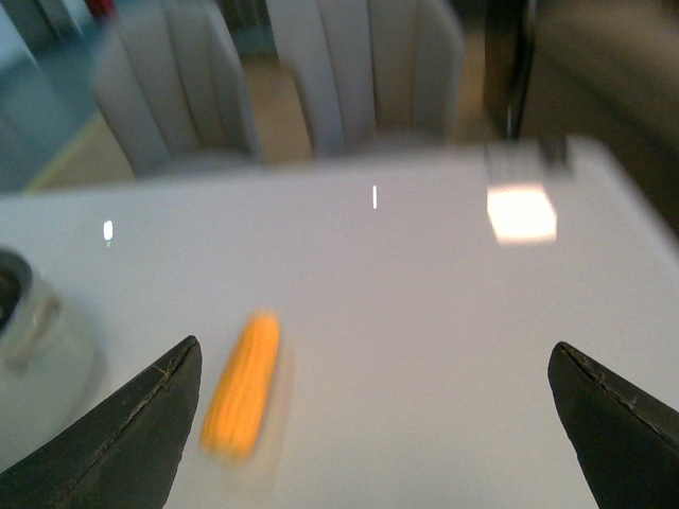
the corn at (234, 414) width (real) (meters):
0.046
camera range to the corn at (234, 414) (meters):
0.369
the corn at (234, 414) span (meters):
0.139
